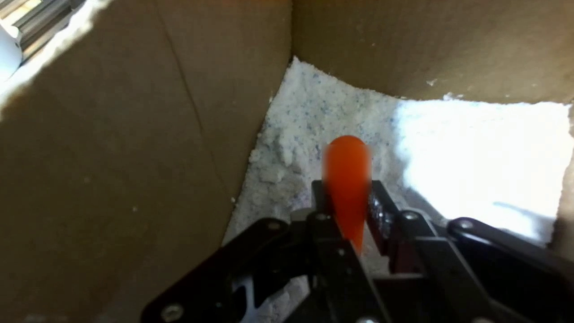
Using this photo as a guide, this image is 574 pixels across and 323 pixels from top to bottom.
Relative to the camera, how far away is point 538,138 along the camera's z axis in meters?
0.165

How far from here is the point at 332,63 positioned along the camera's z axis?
190mm

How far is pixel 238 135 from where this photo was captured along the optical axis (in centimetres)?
15.5

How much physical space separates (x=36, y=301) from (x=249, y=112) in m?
0.112

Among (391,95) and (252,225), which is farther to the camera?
(391,95)

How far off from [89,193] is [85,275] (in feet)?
0.071

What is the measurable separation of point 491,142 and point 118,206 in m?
0.177

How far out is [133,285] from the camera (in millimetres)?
101

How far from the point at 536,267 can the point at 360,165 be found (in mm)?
75

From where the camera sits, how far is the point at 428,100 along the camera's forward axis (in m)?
0.191

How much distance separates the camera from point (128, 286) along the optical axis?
0.324 ft

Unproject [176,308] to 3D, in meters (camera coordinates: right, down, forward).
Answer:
(-0.028, 0.037, 0.083)

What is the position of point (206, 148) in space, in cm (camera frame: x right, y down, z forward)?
(-3.2, -0.6, 12.6)

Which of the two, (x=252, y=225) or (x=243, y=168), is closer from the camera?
(x=252, y=225)

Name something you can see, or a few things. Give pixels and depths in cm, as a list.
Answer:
- brown inner wall (135,135): 8.4 cm
- orange handle (348,157): 15.3 cm

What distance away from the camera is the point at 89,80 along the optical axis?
0.221ft

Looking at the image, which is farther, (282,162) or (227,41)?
(282,162)

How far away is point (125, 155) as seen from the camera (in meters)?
0.083
